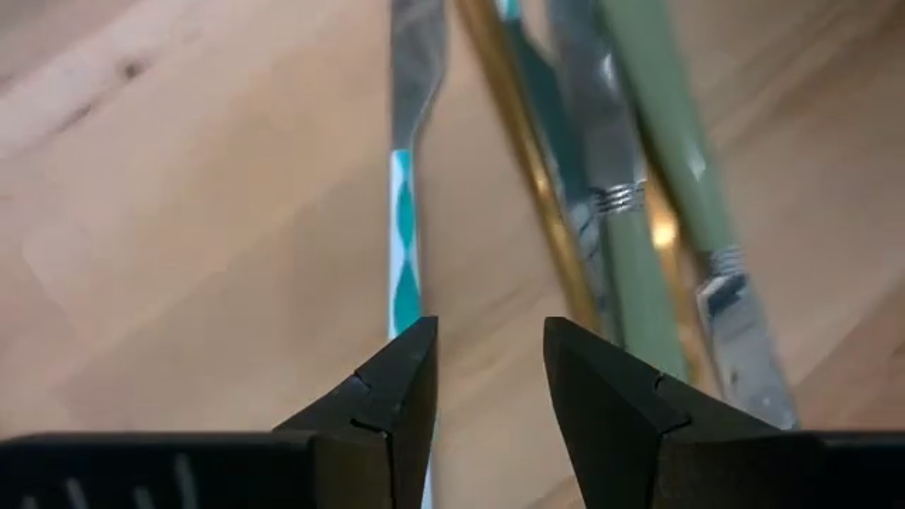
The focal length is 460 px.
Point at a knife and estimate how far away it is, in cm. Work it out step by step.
Location: (598, 105)
Endpoints: (592, 195), (642, 184)
Span in the image = √((642 − 592)² + (195 − 184)²) = 51 px
True span ≈ 1.7 cm
Depth = focal length × true span / span in the image = 460 × 1.7 / 51 = 15.3 cm
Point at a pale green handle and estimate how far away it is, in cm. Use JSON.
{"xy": [655, 41], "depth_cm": 15.5}
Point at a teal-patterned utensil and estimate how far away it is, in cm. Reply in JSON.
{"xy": [406, 21], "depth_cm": 15.3}
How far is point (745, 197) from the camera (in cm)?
15.5
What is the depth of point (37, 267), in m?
0.147
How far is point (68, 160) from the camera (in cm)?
14.8
